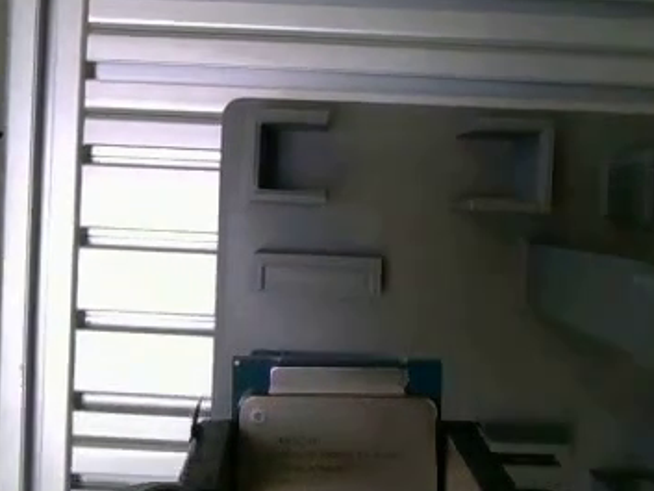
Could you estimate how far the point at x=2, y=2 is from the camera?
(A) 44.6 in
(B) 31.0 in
(A) 44.6 in
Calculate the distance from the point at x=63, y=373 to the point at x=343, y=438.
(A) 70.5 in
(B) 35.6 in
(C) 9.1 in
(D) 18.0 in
(C) 9.1 in
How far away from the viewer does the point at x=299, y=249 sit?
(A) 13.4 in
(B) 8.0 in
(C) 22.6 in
(A) 13.4 in
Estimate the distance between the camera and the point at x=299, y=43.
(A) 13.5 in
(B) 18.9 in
(A) 13.5 in
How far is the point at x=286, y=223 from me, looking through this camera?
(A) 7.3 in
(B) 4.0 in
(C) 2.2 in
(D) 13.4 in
(D) 13.4 in
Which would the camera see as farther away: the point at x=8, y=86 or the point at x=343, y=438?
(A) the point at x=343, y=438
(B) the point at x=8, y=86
(B) the point at x=8, y=86
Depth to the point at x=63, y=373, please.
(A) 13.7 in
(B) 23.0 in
(A) 13.7 in
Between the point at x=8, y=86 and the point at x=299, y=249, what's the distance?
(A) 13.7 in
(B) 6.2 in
(B) 6.2 in
